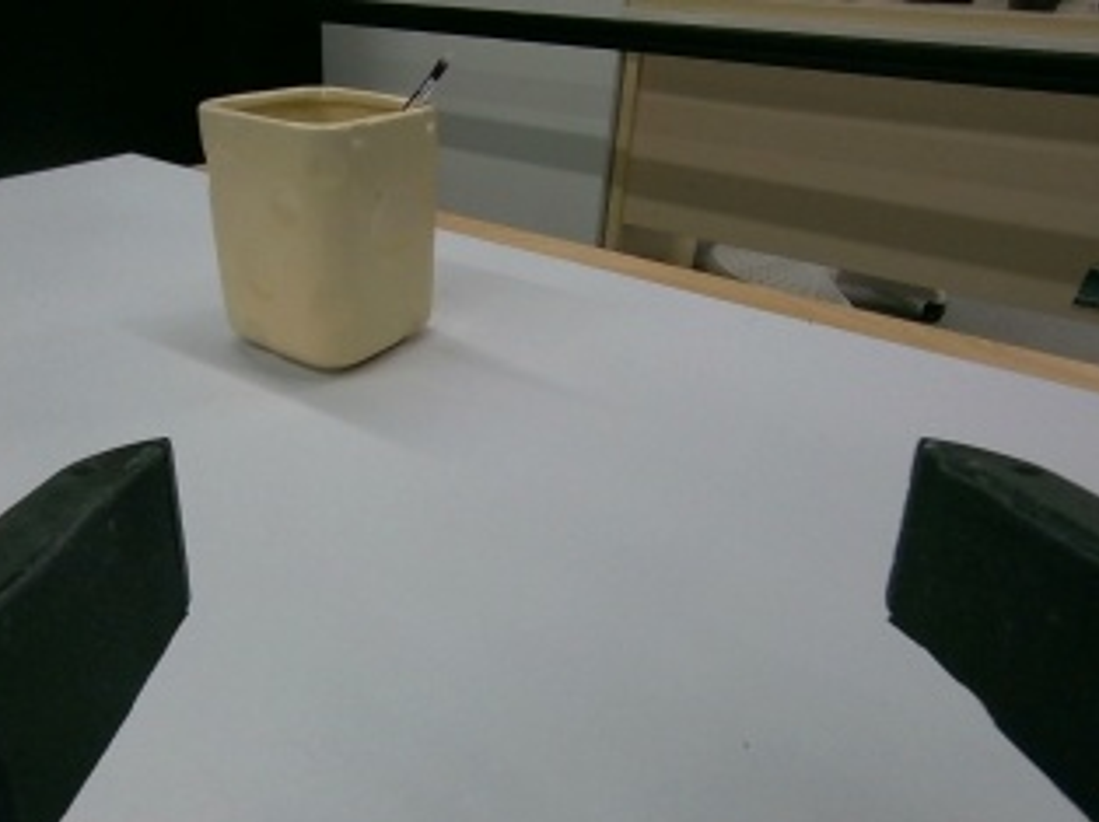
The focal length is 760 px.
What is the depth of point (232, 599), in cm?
22.4
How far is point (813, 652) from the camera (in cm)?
21.3
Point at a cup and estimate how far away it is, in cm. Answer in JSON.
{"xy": [323, 159], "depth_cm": 29.1}
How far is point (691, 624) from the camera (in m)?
0.221
